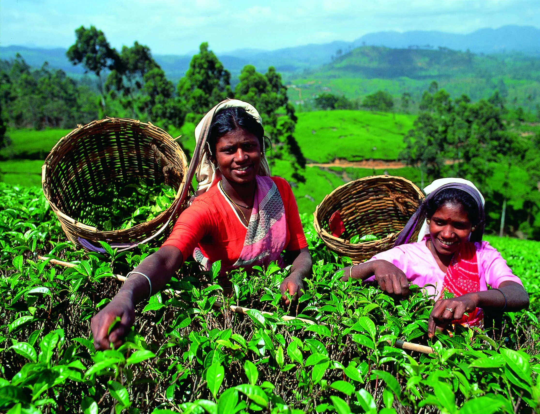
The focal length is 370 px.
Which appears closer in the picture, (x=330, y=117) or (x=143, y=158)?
(x=143, y=158)

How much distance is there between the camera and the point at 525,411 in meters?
1.17

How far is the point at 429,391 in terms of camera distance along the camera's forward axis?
1.26m

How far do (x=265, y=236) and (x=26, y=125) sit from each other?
6336 cm

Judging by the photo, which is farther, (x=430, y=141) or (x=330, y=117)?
(x=330, y=117)

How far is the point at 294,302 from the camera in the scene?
1822mm

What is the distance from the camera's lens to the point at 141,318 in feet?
5.67

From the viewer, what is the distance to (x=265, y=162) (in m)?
2.72

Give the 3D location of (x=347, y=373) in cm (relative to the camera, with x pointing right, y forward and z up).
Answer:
(25, 119, -53)

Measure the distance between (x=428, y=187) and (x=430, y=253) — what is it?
1.69 feet

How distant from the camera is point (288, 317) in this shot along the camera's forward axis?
60.2 inches

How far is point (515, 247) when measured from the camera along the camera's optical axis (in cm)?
926

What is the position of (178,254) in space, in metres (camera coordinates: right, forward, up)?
(-0.46, 1.86, -0.24)

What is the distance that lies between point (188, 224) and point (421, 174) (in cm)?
4380

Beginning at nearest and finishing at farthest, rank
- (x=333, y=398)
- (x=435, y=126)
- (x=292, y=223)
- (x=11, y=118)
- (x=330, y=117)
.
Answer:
(x=333, y=398) → (x=292, y=223) → (x=435, y=126) → (x=11, y=118) → (x=330, y=117)

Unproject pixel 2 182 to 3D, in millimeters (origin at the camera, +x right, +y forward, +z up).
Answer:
(-3611, 5016, 325)

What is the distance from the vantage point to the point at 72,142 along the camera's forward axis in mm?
2816

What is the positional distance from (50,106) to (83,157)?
59.8 metres

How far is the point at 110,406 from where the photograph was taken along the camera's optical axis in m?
1.20

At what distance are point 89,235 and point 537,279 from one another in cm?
499

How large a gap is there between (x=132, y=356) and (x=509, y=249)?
8115 mm

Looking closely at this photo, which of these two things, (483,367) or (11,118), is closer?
(483,367)

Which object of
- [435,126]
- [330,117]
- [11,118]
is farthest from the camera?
[330,117]
